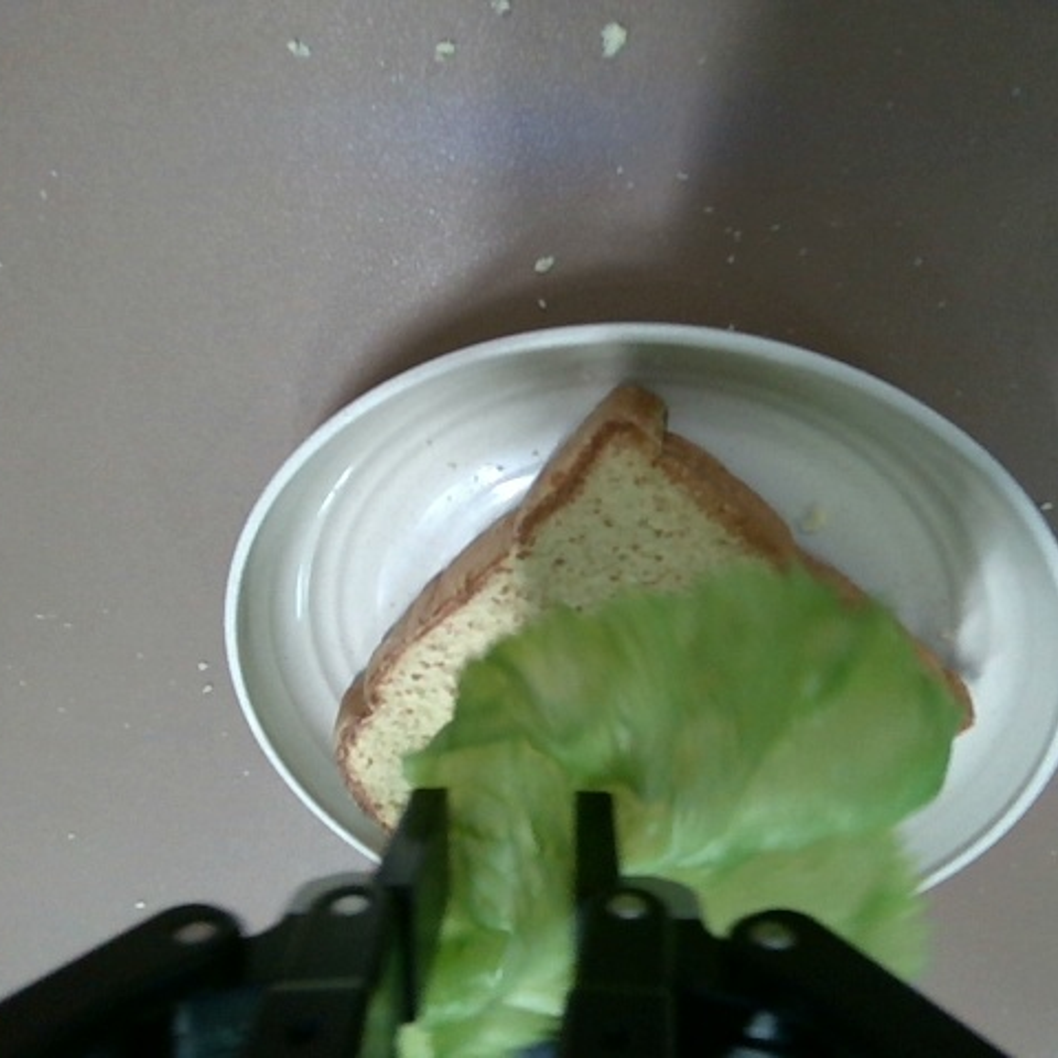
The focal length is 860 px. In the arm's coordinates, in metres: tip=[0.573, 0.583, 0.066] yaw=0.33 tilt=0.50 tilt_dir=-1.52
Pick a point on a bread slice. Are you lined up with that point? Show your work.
Bread slice: pixel (589, 552)
Spot straight below the gripper: (515, 843)
Error right in the picture ~ 0.008 m
Error up in the picture ~ 0.033 m
Picture right, in the arm's axes = (cos(yaw), sin(yaw)) = (cos(0.33), sin(0.33)) = (0.946, 0.324)
Picture up, in the arm's axes = (-sin(yaw), cos(yaw)) = (-0.324, 0.946)
Move = error right * picture right + error up * picture up = 0.008 * (0.946, 0.324) + 0.033 * (-0.324, 0.946) = (-0.003, 0.034) m
New position = tip + move = (0.573, 0.583) + (-0.003, 0.034) = (0.570, 0.617) m
Distance to move = sqrt((-0.003)**2 + 0.034**2) = 0.034 m
Lined up (within 0.02 m)? 0.034 >= 0.02, so no
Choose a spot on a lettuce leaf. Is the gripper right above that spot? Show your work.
Lettuce leaf: pixel (710, 739)
Spot straight below the gripper: (515, 843)
Error right in the picture ~ 0.035 m
Error up in the picture ~ 0.025 m
Picture right, in the arm's axes = (cos(yaw), sin(yaw)) = (cos(0.33), sin(0.33)) = (0.946, 0.324)
Picture up, in the arm's axes = (-sin(yaw), cos(yaw)) = (-0.324, 0.946)
Move = error right * picture right + error up * picture up = 0.035 * (0.946, 0.324) + 0.025 * (-0.324, 0.946) = (0.025, 0.035) m
New position = tip + move = (0.573, 0.583) + (0.025, 0.035) = (0.598, 0.618) m
Distance to move = sqrt(0.025**2 + 0.035**2) = 0.043 m
Lined up (within 0.02 m)? 0.043 >= 0.02, so no
